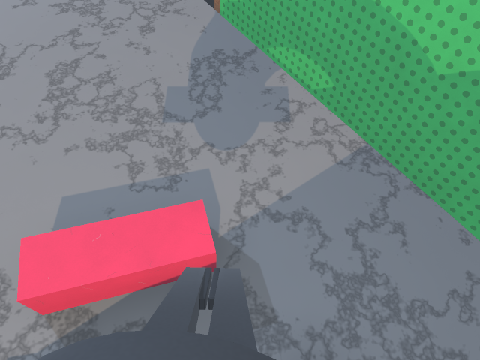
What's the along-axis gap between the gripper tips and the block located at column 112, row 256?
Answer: 8.0 centimetres
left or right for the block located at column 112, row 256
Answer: left
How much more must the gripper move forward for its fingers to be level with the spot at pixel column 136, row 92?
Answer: 22.9 centimetres
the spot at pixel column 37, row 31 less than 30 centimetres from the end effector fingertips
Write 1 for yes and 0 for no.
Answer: 0
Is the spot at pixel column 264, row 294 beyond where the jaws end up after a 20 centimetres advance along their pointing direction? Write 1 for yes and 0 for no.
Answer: 0
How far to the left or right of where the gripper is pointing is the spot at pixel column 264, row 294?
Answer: right by 2.5 centimetres
